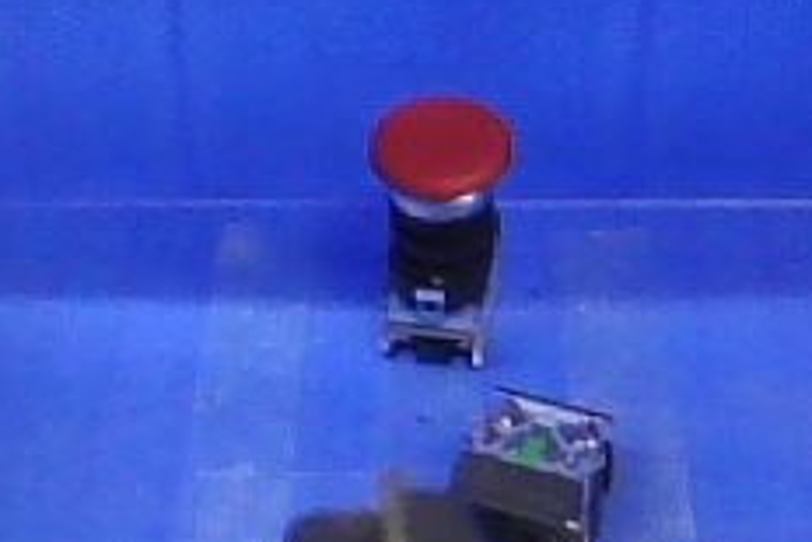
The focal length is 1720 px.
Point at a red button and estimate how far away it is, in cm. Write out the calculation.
Position in the image: (442, 148)
Edges: (372, 148), (512, 148)
Apparent size = 512 - 372 = 140 px
Physical size ≈ 3.7 cm
Distance from the camera = focal length · physical size / apparent size = 1720 · 3.7 / 140 = 45.5 cm
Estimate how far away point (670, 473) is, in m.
0.467
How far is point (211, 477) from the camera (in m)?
0.476
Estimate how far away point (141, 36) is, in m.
0.512
